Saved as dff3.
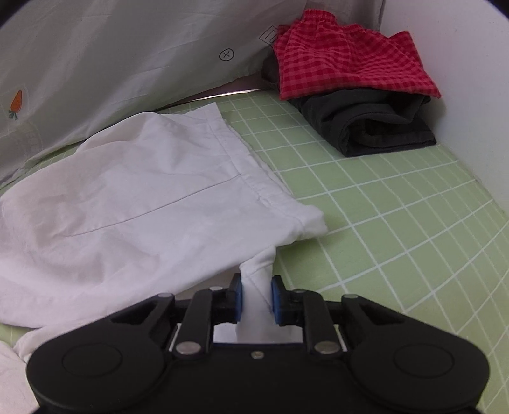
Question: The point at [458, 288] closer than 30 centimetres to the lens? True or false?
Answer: true

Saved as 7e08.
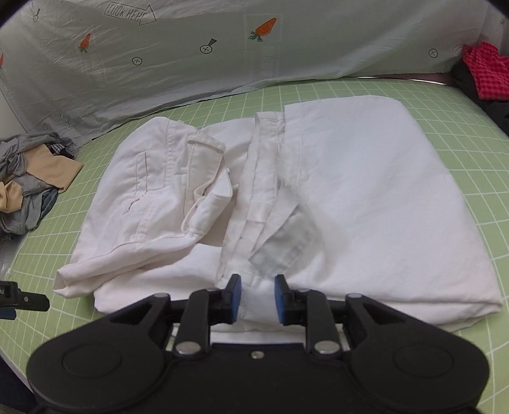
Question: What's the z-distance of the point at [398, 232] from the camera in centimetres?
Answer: 18.6

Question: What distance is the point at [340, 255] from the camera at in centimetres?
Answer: 18.7

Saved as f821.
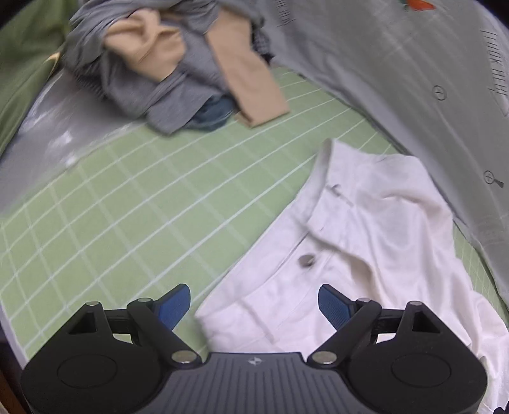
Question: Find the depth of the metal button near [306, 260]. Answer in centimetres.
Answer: 24.4

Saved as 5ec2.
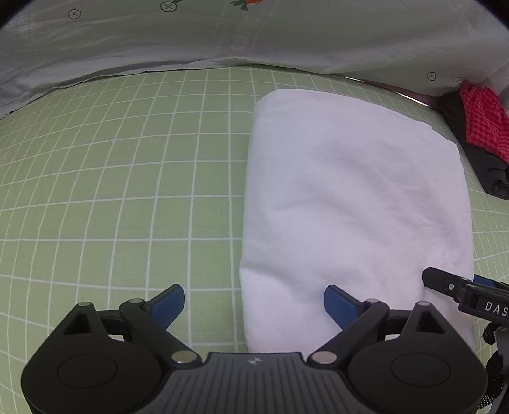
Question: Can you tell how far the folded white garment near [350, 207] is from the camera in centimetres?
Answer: 17.0

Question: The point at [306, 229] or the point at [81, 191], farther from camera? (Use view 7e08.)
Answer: point at [81, 191]

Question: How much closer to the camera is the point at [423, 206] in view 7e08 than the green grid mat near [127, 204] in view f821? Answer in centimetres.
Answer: 3.4

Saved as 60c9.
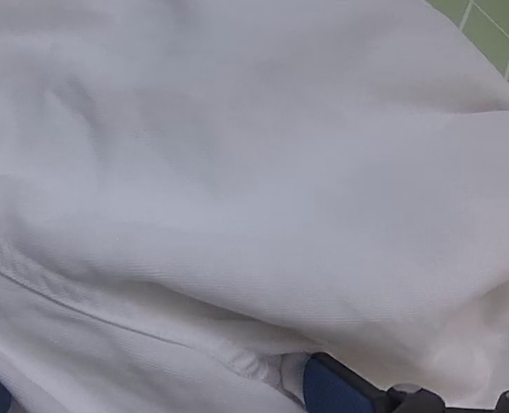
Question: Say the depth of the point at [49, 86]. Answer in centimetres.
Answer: 15.9

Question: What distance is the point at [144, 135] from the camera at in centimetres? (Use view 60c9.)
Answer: 16.0

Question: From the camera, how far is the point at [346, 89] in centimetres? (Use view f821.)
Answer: 41.2

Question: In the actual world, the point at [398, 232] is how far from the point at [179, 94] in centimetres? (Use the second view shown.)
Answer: 57.4

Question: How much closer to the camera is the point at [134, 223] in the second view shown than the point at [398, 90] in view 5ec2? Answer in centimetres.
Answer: 20.8

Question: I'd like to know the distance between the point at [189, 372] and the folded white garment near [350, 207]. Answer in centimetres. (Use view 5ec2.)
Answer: 15.8

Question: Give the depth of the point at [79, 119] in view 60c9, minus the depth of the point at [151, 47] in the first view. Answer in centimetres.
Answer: -11.4

